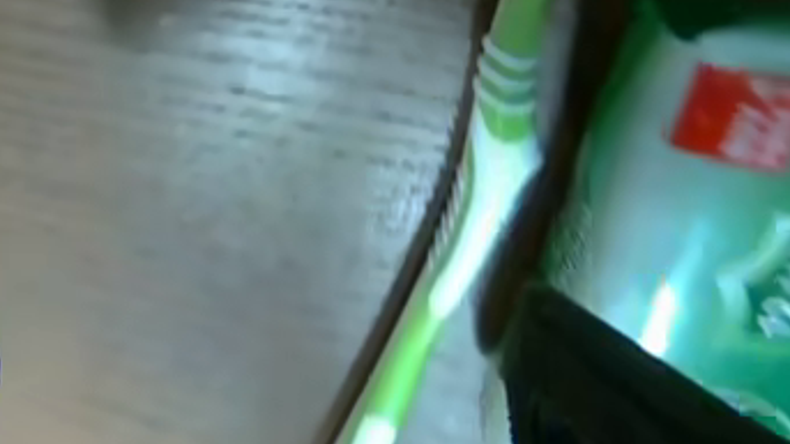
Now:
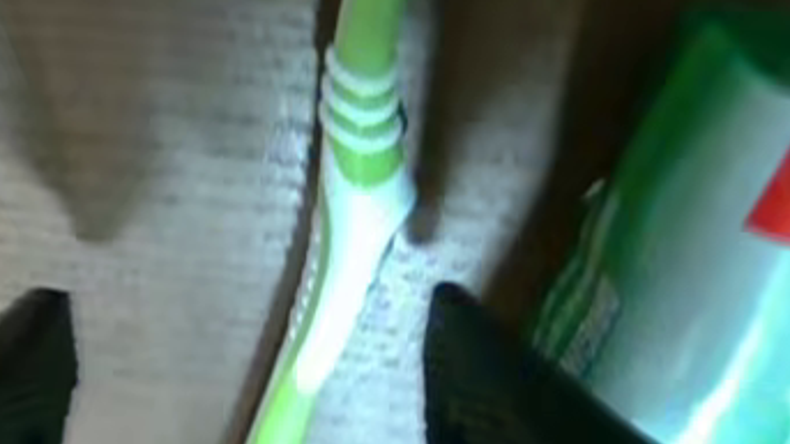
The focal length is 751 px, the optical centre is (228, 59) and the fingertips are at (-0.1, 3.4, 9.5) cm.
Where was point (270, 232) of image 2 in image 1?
[418, 186]
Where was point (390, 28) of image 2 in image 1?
[535, 22]
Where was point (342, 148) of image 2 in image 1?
[490, 111]
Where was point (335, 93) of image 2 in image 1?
[489, 67]
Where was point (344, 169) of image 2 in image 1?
[490, 128]
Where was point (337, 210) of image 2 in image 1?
[481, 161]
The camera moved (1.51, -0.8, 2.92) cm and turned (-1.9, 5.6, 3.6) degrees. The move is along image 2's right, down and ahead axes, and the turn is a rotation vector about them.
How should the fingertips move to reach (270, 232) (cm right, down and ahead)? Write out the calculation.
In image 1: (418, 186)
Lens distortion: small
Corrected for the turn = (418, 186) rotated by (1.9, -5.6, -3.6) degrees = (347, 149)
Parallax in y = 149 - 232 = -83 px
Pixels from centre = 149 - 59 = 90 px
Depth = (focal length * move down - pixels from centre * move ahead) / parallax = (751 * (-0.8) - 90 * 2.92) / (-83) = (-600.8 - 262.8) / (-83) = -863.6 / (-83) = 10.4 cm
Right of the camera = (x - centre x) * depth / focal length = (270 - 228) * 10.4 / 751 = 0.6 cm
Down from the camera = (y - centre y) * depth / focal length = (232 - 59) * 10.4 / 751 = 2.4 cm
From the fingertips = (right, down, depth) - fingertips = (0.6, 2.4, 10.4) - (-0.1, 3.4, 9.5) = (0.7, -1.0, 0.9) cm
Between the fingers? maybe
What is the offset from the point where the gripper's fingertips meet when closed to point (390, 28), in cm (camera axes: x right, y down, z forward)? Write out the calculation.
In image 1: (535, 22)
Lens distortion: small
Corrected for the turn = (535, 22) rotated by (1.9, -5.6, -3.6) degrees = (450, -18)
Parallax in x = 450 - 390 = 60 px
Pixels from centre = 450 - 228 = 222 px
Depth = (focal length * move right - pixels from centre * move ahead) / parallax = (751 * 1.51 - 222 * 2.92) / 60 = (1134.01 - 648.24) / 60 = 485.77 / 60 = 8.1 cm
Right of the camera = (x - centre x) * depth / focal length = (390 - 228) * 8.1 / 751 = 1.7 cm
Down from the camera = (y - centre y) * depth / focal length = (28 - 59) * 8.1 / 751 = -0.3 cm
From the fingertips = (right, down, depth) - fingertips = (1.7, -0.3, 8.1) - (-0.1, 3.4, 9.5) = (1.8, -3.7, -1.4) cm
Between the fingers? no
